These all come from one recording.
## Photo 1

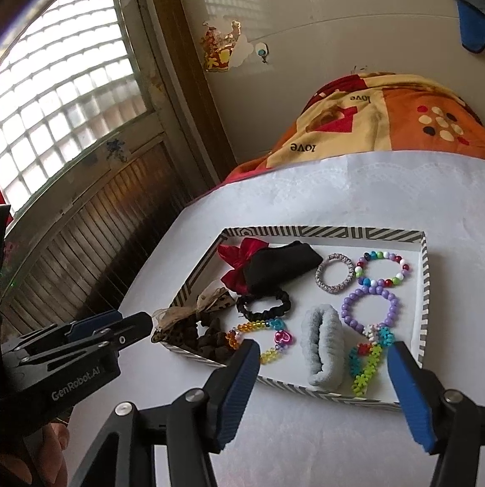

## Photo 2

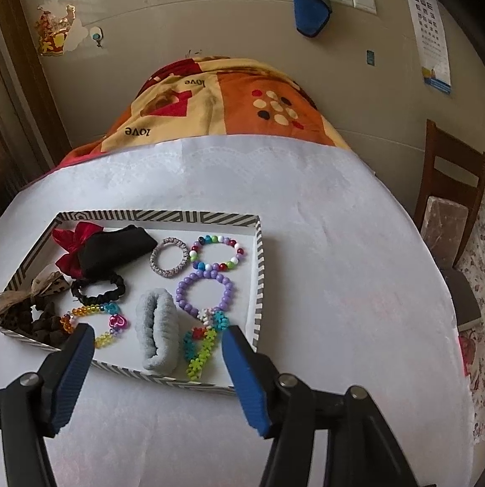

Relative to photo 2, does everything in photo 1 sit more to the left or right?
right
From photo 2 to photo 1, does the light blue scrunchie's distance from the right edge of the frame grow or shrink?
shrink
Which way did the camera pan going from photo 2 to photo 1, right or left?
left
